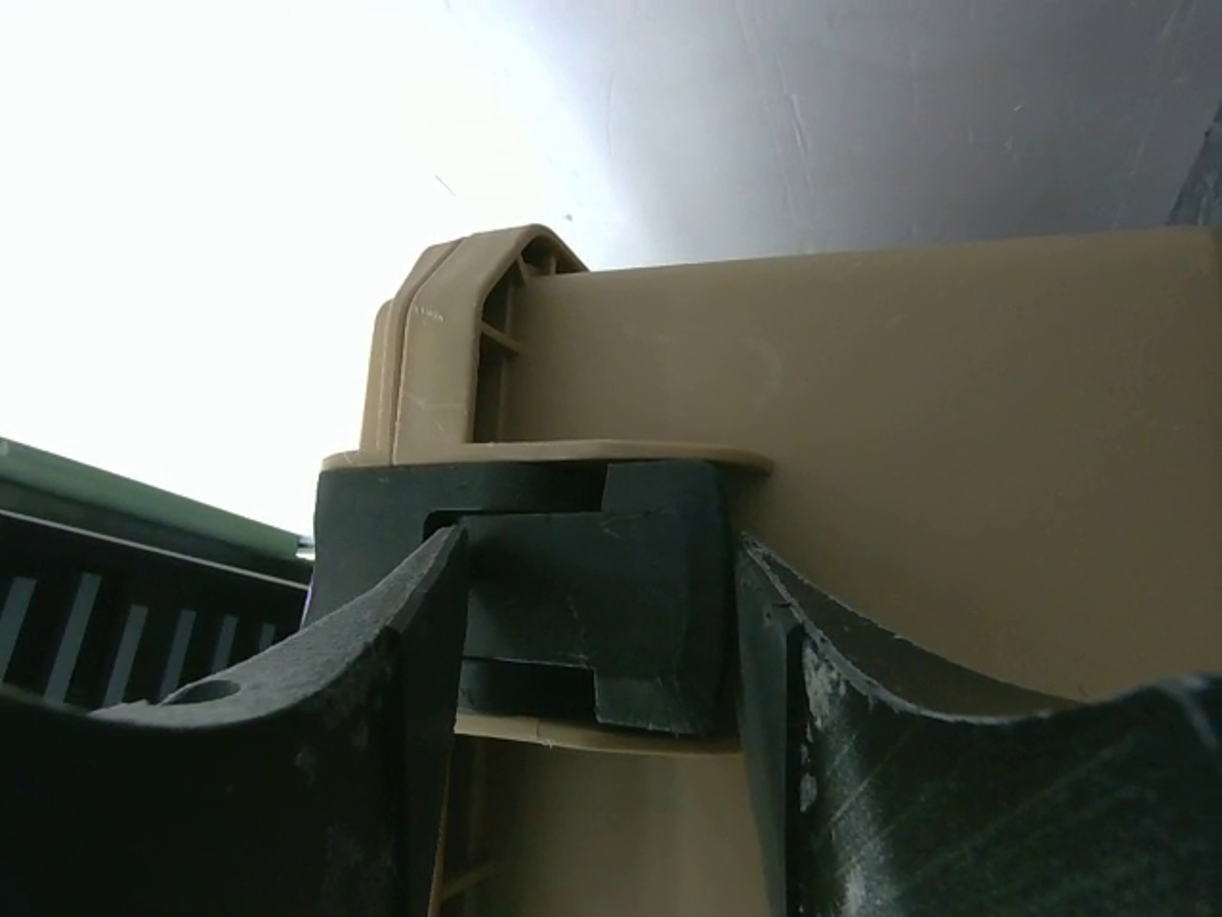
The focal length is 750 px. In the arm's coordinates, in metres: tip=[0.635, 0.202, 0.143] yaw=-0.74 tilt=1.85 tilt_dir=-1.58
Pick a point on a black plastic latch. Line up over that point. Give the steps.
Black plastic latch: at (631, 631)
Going straight down, the gripper lands at: (597, 549)
Error right in the picture ≈ -0.010 m (as if seen from straight overhead; perspective puts the point's pixel right of the landing spot)
Error up in the picture ≈ 0.012 m (as if seen from straight overhead; perspective puts the point's pixel below the landing spot)
Picture right, in the arm's axes = (cos(yaw), sin(yaw)) = (cos(-0.74), sin(-0.74)) = (0.738, -0.674)
Picture up, in the arm's axes = (-sin(yaw), cos(yaw)) = (0.674, 0.738)
Move = error right * picture right + error up * picture up = -0.010 * (0.738, -0.674) + 0.012 * (0.674, 0.738) = (0.001, 0.016) m
New position = tip + move = (0.635, 0.202) + (0.001, 0.016) = (0.636, 0.218) m
Length of the move = sqrt(0.001^2 + 0.016^2) = 0.016 m
Lined up before the move (within 0.02 m)? 0.016 < 0.02, so yes
